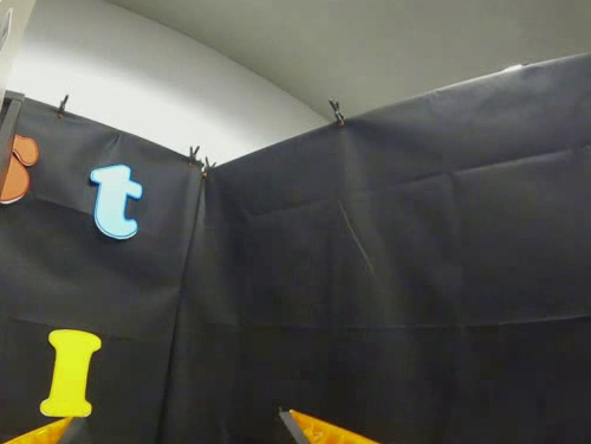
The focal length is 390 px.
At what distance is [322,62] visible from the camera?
181.5 centimetres

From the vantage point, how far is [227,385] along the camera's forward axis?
2.620 feet

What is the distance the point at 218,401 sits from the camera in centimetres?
78.8

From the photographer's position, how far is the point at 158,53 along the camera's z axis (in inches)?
55.81

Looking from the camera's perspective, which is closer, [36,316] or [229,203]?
[36,316]

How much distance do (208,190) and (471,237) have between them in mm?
798

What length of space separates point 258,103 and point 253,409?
1529 millimetres

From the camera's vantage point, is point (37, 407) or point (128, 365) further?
point (128, 365)

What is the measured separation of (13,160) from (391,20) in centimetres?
166.7

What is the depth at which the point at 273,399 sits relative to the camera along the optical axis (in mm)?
718

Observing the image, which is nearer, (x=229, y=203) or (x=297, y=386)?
(x=297, y=386)

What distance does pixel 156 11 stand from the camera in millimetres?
1475

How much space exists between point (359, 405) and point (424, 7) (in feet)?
5.694

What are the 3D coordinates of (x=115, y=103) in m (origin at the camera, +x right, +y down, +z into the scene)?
(-0.595, -0.483, 1.149)

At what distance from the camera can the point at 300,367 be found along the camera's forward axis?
719mm

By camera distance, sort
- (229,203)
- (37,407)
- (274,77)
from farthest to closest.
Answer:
(274,77) > (229,203) > (37,407)

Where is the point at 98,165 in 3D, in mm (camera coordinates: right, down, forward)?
(-525, -186, 919)

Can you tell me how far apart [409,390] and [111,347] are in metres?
0.703

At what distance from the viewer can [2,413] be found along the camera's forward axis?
21.56 inches

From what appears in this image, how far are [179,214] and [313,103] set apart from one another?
1362mm

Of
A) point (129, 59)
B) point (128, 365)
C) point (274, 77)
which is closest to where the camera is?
point (128, 365)

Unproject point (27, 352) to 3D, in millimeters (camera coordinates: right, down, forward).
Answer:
(-583, 337, 645)

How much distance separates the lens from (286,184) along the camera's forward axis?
95.9 centimetres
